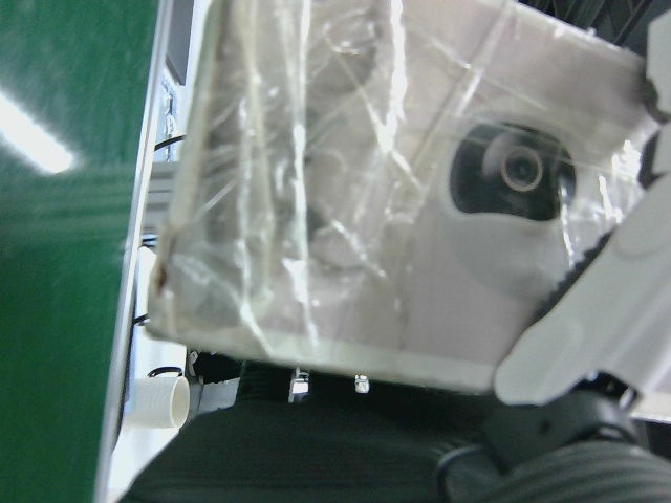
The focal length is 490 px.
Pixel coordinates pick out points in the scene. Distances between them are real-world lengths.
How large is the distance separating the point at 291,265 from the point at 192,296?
0.02 meters

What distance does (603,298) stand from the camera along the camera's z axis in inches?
3.60

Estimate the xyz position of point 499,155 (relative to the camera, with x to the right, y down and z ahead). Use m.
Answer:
(0.039, -0.024, 0.117)

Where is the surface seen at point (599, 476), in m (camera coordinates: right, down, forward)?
(0.037, 0.031, 0.068)

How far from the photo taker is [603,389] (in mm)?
89

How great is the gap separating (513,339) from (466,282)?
0.02m

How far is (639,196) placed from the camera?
117 millimetres

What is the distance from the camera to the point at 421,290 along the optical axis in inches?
4.40

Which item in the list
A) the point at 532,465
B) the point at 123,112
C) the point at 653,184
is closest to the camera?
the point at 532,465

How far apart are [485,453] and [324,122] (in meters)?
0.08

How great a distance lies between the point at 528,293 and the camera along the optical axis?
111 mm

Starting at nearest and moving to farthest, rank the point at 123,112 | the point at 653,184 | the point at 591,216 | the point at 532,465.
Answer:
1. the point at 532,465
2. the point at 653,184
3. the point at 591,216
4. the point at 123,112

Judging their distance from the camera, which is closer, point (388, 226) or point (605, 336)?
point (605, 336)

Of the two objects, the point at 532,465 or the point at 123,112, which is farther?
the point at 123,112

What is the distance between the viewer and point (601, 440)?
78 mm

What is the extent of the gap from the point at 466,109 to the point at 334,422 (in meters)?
0.08

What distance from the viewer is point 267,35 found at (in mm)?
111

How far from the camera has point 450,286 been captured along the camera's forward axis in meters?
0.11

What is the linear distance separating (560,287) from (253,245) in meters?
0.07

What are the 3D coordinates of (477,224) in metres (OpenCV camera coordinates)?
(0.032, -0.007, 0.111)

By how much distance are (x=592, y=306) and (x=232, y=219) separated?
0.256 feet

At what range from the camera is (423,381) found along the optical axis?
105 mm
